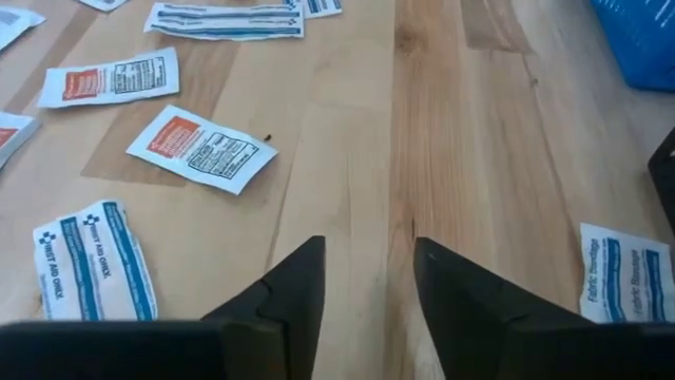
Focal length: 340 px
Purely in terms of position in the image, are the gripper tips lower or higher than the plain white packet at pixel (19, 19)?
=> In the image, the gripper tips appear lower than the plain white packet at pixel (19, 19).
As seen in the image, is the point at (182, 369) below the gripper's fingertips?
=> Yes.
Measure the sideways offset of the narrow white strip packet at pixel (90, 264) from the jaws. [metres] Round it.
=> To line the gripper up with the narrow white strip packet at pixel (90, 264), it needs to move 0.10 m to the left.
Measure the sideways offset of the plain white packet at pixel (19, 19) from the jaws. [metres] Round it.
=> To line the gripper up with the plain white packet at pixel (19, 19), it needs to move 0.19 m to the left.
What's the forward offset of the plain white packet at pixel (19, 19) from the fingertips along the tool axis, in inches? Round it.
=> Looking down the gripper's axis, the fingertips are behind the plain white packet at pixel (19, 19) by 5 in.
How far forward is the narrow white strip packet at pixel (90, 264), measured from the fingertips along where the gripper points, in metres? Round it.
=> Depth-wise, along the approach, the narrow white strip packet at pixel (90, 264) lies in front of the fingers by 0.01 m.
